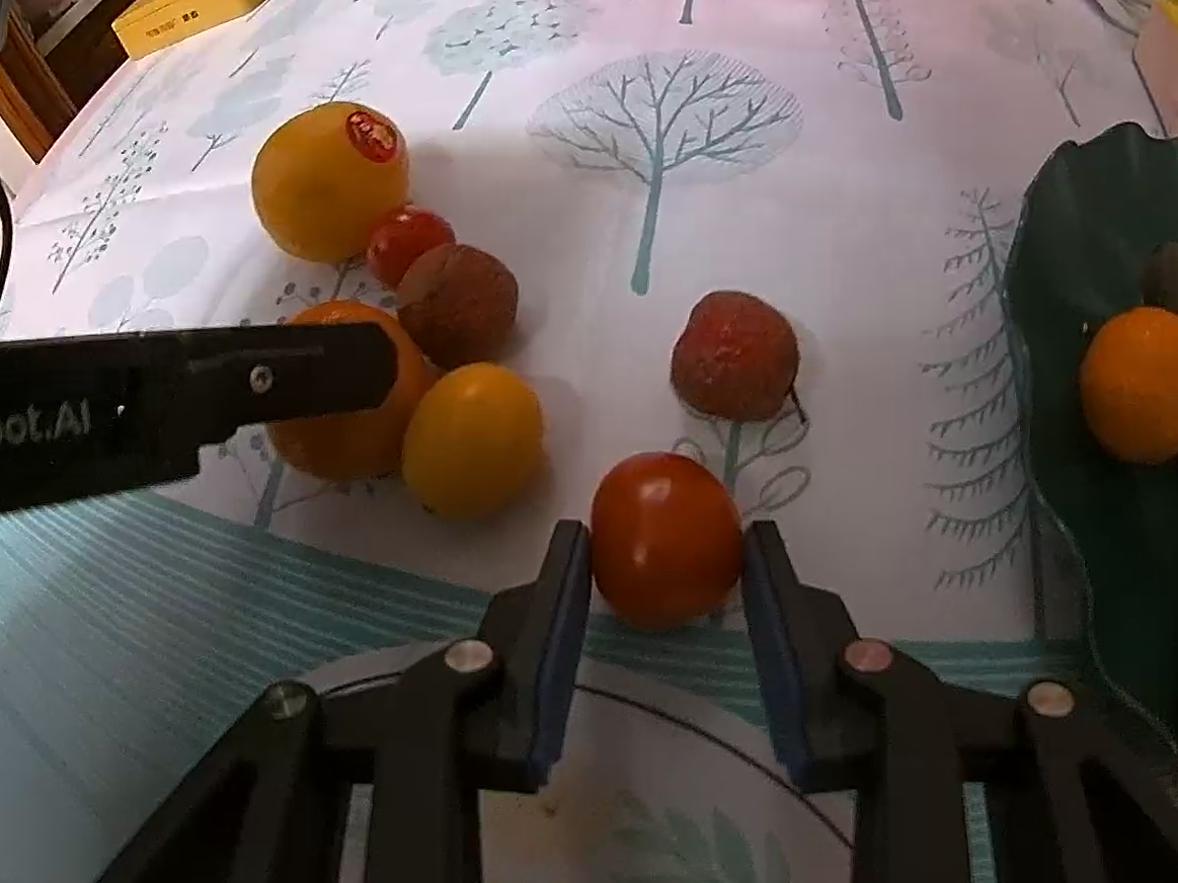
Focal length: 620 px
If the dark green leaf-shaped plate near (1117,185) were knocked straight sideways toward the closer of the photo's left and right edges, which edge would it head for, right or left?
right

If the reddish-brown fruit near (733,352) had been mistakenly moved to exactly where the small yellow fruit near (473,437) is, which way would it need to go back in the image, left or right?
right

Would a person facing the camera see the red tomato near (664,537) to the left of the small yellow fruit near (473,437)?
yes

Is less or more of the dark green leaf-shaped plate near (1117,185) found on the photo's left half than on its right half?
less

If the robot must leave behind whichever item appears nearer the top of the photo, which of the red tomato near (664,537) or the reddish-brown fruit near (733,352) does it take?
the red tomato

